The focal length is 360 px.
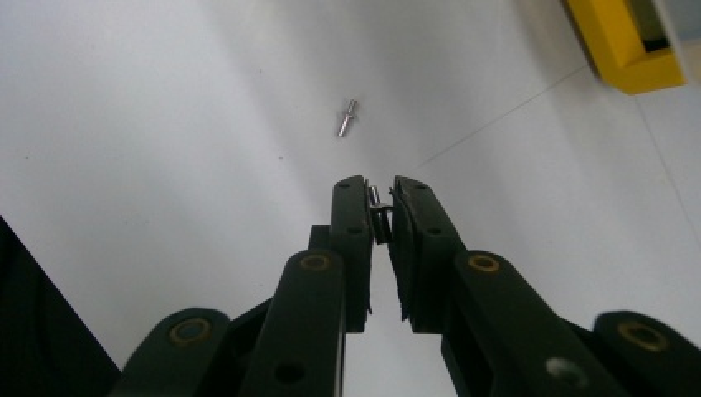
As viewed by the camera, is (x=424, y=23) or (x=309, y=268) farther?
(x=424, y=23)

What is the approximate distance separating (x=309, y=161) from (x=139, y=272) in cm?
11.4

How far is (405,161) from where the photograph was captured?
209 millimetres

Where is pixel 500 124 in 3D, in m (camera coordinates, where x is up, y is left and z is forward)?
(0.043, -0.088, 0.211)

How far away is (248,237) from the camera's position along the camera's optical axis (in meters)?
0.20

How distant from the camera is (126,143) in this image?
191 millimetres

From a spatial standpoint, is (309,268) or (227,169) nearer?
(309,268)

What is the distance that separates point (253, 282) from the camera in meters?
0.21

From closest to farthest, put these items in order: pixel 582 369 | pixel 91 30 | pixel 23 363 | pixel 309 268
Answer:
pixel 582 369 → pixel 309 268 → pixel 91 30 → pixel 23 363

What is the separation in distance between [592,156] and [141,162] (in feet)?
0.86

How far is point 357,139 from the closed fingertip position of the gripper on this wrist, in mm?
100

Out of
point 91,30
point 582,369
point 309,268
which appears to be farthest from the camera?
point 91,30

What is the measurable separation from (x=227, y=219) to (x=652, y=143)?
261 mm

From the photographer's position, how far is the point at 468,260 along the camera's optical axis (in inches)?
2.88

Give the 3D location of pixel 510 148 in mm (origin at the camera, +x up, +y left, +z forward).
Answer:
(30, -95, 213)

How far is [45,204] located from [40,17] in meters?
0.10

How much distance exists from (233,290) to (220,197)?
0.178ft

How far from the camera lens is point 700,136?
22.3 cm

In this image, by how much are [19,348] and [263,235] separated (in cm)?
22.2

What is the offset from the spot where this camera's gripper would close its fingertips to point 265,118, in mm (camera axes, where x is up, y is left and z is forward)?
(50, 55, 84)

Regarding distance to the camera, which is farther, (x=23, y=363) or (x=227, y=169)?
(x=23, y=363)

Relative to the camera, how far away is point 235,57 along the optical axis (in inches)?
7.54

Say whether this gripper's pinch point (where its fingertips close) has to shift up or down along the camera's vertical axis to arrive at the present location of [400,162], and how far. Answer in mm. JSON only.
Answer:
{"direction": "up", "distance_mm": 27}

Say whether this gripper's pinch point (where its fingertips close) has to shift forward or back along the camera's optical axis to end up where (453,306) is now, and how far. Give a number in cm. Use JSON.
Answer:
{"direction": "back", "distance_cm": 3.8}

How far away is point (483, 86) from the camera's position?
20.7cm

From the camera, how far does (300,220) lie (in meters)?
0.21

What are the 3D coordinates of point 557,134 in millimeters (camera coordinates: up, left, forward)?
(38, -125, 215)
